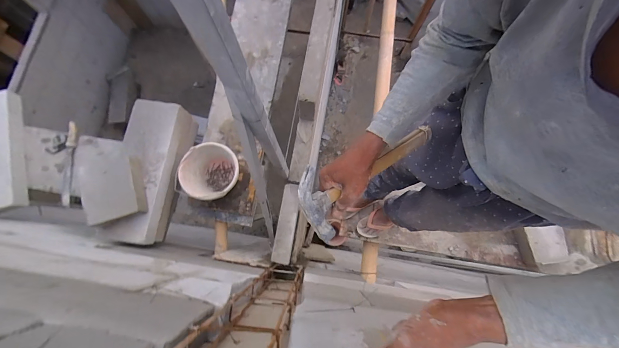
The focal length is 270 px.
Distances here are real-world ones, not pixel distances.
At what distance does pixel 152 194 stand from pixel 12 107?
1099 mm

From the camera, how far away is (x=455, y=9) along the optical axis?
306 millimetres

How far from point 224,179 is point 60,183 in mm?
917

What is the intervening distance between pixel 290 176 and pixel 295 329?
0.842 meters

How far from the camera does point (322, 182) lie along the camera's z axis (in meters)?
0.465

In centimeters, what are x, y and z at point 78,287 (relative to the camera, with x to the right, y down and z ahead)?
(-46.7, 22.9, 54.2)

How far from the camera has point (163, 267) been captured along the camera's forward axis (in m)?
0.857

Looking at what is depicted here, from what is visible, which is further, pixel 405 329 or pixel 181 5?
pixel 405 329

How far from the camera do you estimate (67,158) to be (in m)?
1.437

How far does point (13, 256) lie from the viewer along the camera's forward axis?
0.705 m

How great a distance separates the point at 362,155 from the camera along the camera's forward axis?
16.57 inches

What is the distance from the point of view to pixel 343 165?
0.434 m

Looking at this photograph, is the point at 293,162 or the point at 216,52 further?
the point at 293,162

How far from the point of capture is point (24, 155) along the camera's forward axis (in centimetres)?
139.7

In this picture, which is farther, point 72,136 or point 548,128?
point 72,136

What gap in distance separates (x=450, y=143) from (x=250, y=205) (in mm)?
970

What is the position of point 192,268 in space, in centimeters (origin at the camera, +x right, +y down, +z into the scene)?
(-39.5, 31.8, 90.6)

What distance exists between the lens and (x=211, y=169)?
1.332m

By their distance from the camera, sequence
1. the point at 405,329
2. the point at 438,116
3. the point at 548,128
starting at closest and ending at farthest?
1. the point at 548,128
2. the point at 405,329
3. the point at 438,116

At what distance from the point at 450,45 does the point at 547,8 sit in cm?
17.2

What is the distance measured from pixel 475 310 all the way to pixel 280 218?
98.1 cm

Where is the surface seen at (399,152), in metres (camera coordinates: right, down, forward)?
(0.173, -0.042, 0.513)

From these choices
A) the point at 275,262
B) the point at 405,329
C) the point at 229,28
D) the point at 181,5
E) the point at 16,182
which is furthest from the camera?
the point at 16,182
